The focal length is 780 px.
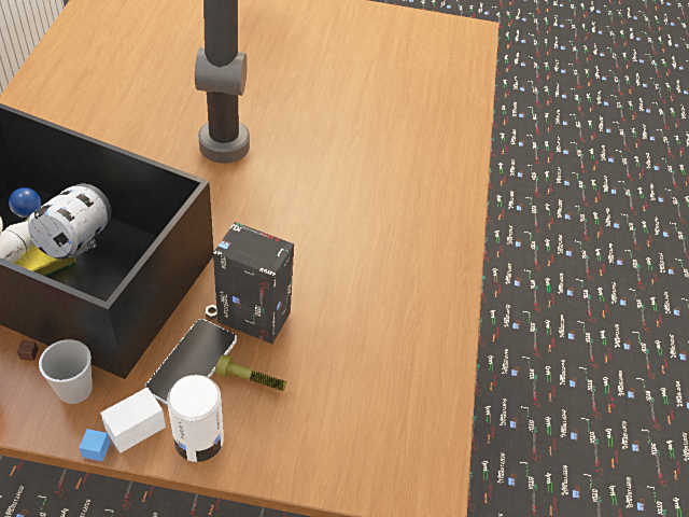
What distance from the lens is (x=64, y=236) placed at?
111.8 cm

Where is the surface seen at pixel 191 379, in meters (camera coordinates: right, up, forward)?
(-0.194, -0.153, 0.986)

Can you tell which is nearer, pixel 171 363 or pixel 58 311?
pixel 58 311

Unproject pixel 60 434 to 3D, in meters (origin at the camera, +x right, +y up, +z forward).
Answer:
(-0.384, -0.238, 1.054)

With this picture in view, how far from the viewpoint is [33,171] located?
51.11 inches

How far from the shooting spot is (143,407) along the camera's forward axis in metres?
1.035

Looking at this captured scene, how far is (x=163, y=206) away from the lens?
122.2 cm

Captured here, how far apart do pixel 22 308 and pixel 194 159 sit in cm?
44.8

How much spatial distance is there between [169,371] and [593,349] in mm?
1454

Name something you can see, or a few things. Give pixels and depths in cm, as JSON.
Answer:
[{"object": "cube", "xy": [27, 350], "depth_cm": 110.9}, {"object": "bolt", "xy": [247, 373], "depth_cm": 111.4}, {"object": "block", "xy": [95, 445], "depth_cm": 101.9}, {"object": "jar", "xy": [69, 221], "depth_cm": 111.0}]

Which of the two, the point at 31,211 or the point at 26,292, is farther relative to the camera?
the point at 31,211

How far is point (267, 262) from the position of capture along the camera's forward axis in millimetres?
1062

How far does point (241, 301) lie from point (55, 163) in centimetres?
40.6

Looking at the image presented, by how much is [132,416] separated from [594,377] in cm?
148.9

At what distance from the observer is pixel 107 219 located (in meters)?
1.194

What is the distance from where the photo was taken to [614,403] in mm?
2102

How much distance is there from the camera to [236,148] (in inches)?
54.95

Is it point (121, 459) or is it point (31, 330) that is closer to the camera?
point (121, 459)
